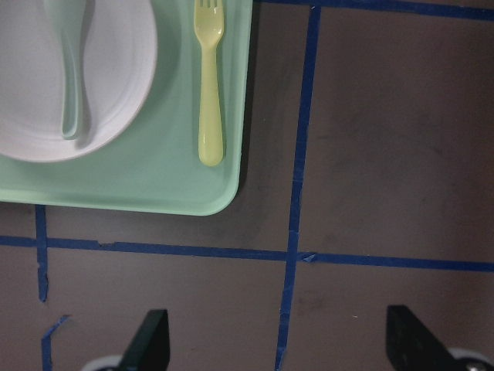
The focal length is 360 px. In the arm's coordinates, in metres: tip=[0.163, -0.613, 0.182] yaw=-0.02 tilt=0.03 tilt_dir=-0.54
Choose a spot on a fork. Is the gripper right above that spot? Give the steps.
Fork: at (210, 102)
Where the gripper would land: (257, 223)
Offset right in the image ~ -0.040 m
Offset up in the image ~ 0.114 m
Image right, in the arm's axes = (cos(yaw), sin(yaw)) = (cos(-0.02), sin(-0.02)) = (1.000, -0.020)
Image up, in the arm's axes = (-sin(yaw), cos(yaw)) = (0.020, 1.000)
Move = offset right * image right + offset up * image up = -0.040 * (1.000, -0.020) + 0.114 * (0.020, 1.000) = (-0.038, 0.115) m
Goal = tip + move = (0.163, -0.613) + (-0.038, 0.115) = (0.125, -0.498) m
Distance to move = sqrt((-0.038)**2 + 0.115**2) = 0.121 m
Lined up (within 0.02 m)? 0.121 >= 0.02, so no
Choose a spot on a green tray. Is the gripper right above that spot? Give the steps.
Green tray: at (150, 170)
Where the gripper would land: (257, 223)
Offset right in the image ~ -0.099 m
Offset up in the image ~ 0.054 m
Image right, in the arm's axes = (cos(yaw), sin(yaw)) = (cos(-0.02), sin(-0.02)) = (1.000, -0.020)
Image up, in the arm's axes = (-sin(yaw), cos(yaw)) = (0.020, 1.000)
Move = offset right * image right + offset up * image up = -0.099 * (1.000, -0.020) + 0.054 * (0.020, 1.000) = (-0.098, 0.056) m
Goal = tip + move = (0.163, -0.613) + (-0.098, 0.056) = (0.065, -0.557) m
Distance to move = sqrt((-0.098)**2 + 0.056**2) = 0.113 m
Lined up (within 0.02 m)? 0.113 >= 0.02, so no
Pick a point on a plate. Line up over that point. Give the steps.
Plate: at (119, 46)
Where the gripper would land: (257, 223)
Offset right in the image ~ -0.117 m
Offset up in the image ~ 0.163 m
Image right, in the arm's axes = (cos(yaw), sin(yaw)) = (cos(-0.02), sin(-0.02)) = (1.000, -0.020)
Image up, in the arm's axes = (-sin(yaw), cos(yaw)) = (0.020, 1.000)
Move = offset right * image right + offset up * image up = -0.117 * (1.000, -0.020) + 0.163 * (0.020, 1.000) = (-0.114, 0.165) m
Goal = tip + move = (0.163, -0.613) + (-0.114, 0.165) = (0.049, -0.448) m
Distance to move = sqrt((-0.114)**2 + 0.165**2) = 0.201 m
Lined up already (within 0.02 m)? 0.201 >= 0.02, so no
